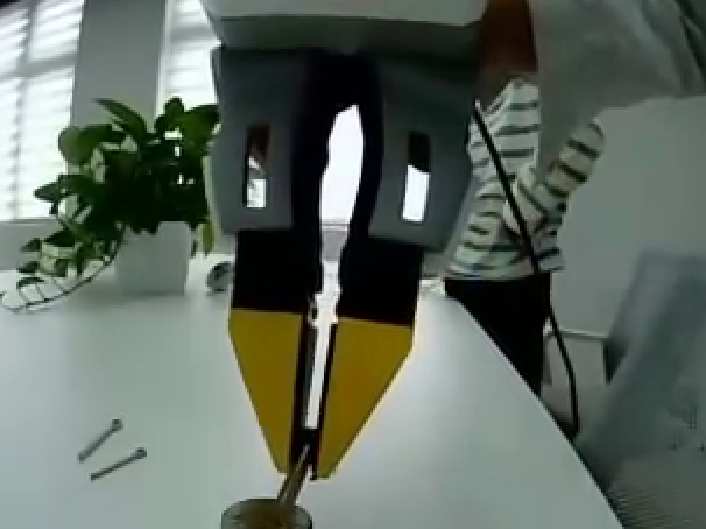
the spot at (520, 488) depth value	24 cm
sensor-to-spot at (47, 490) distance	18 cm
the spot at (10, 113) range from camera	284 cm
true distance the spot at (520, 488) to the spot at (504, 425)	10 cm
